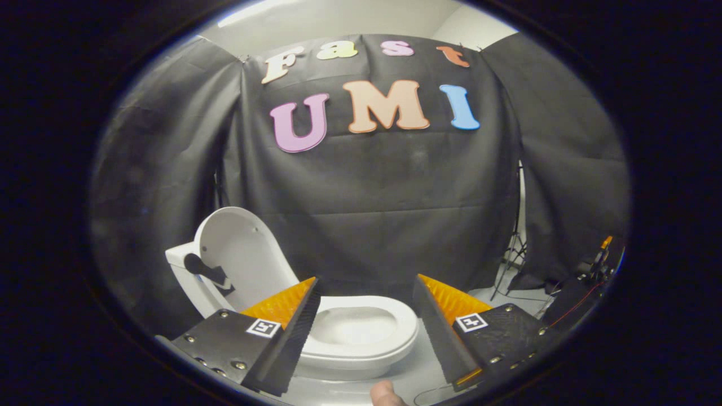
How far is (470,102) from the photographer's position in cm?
68.0

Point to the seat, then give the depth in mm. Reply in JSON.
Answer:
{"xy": [395, 315], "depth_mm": 435}

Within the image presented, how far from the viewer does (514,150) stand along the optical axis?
70.5cm

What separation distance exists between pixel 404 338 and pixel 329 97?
107.3 centimetres

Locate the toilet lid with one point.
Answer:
[240,248]

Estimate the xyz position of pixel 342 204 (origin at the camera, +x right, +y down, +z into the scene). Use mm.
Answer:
(-101, -27, 794)

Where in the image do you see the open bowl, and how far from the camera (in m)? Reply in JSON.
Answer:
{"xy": [352, 326], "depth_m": 0.472}

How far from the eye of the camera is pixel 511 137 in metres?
0.690

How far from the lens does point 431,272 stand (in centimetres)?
79.1

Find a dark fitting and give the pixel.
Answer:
(207,270)

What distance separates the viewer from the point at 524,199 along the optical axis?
774 mm

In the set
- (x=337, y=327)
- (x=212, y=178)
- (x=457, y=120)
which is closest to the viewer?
(x=337, y=327)

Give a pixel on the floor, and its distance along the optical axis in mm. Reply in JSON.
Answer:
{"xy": [500, 297], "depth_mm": 771}

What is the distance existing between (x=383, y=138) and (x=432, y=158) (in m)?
0.236

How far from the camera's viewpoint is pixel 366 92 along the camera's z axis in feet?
2.284

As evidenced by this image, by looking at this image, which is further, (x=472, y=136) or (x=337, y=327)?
(x=472, y=136)

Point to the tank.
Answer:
(179, 260)

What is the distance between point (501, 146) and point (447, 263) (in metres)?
0.720

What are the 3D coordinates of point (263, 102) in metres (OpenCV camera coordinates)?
(-0.563, -0.678, 0.726)

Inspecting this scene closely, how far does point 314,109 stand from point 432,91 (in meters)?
0.588

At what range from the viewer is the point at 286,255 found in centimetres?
84.0

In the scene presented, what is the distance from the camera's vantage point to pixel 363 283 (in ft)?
2.709

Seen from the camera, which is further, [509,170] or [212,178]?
[509,170]
